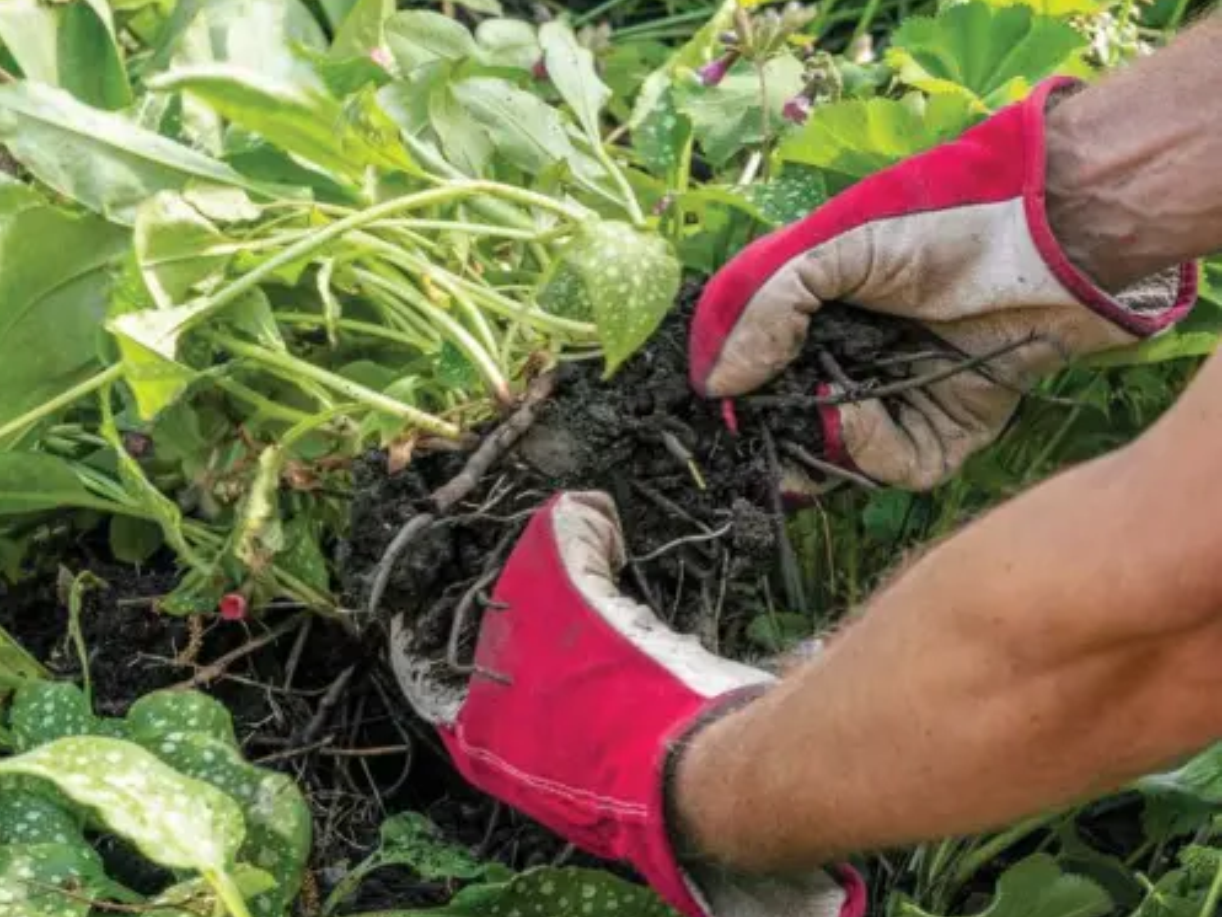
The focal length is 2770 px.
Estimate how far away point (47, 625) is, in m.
1.104
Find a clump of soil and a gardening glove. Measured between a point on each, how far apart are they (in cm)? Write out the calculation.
Clump of soil: pixel (620, 456), depth ≈ 100.6 cm
Gardening glove: pixel (940, 281), depth ≈ 100.0 cm
Gap in the image plane ≈ 13.1 cm
Depth gap = 100.6 - 100.0 = 0.6 cm
Distance = √(gap in the image plane² + depth gap²) = √(13.1² + 0.6²) = 13.1 cm
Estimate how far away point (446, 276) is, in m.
1.011
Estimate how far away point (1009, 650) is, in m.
0.754
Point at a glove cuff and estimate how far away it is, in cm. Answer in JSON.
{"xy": [738, 896], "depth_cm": 93.1}
